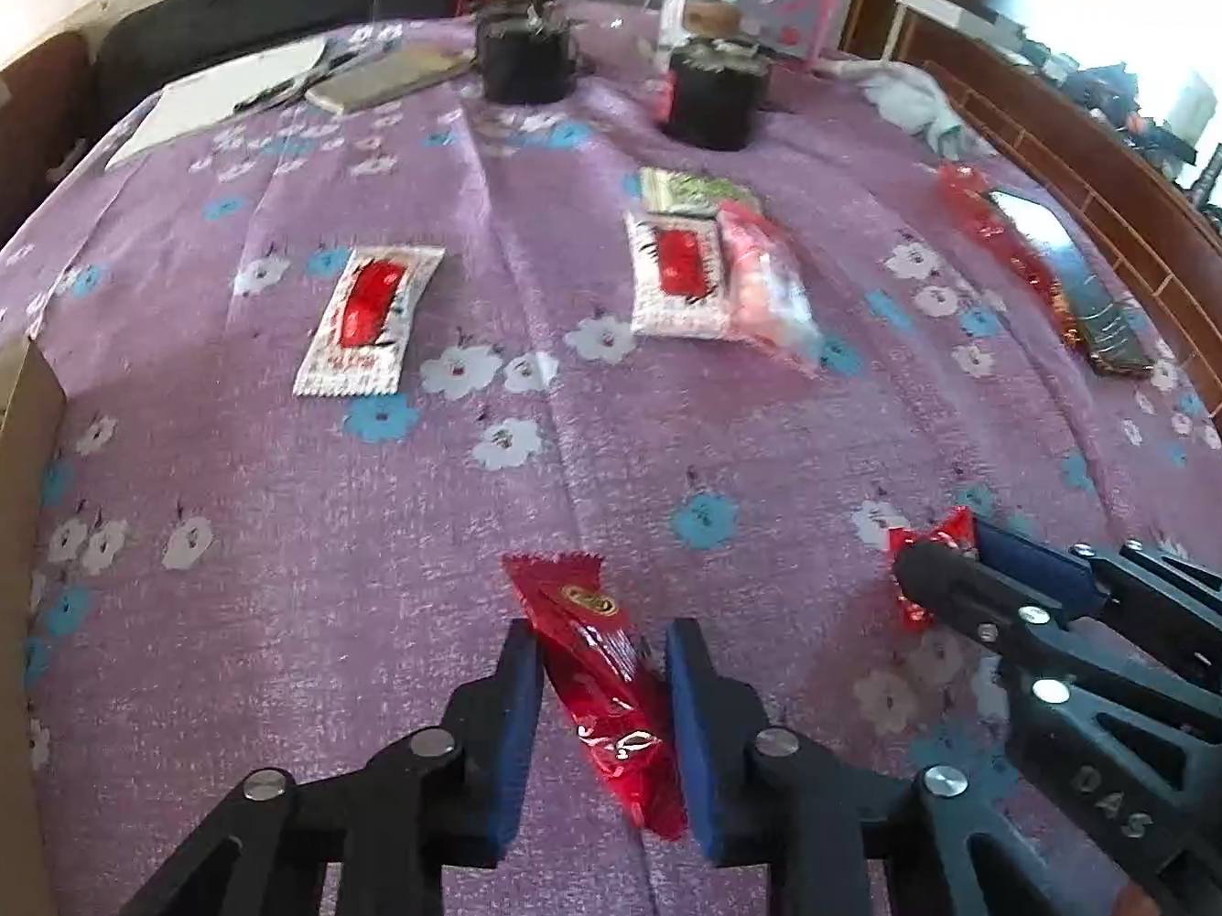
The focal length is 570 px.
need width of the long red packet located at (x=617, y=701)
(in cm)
2.0 cm
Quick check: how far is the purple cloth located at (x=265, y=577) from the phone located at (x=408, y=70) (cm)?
39.3 cm
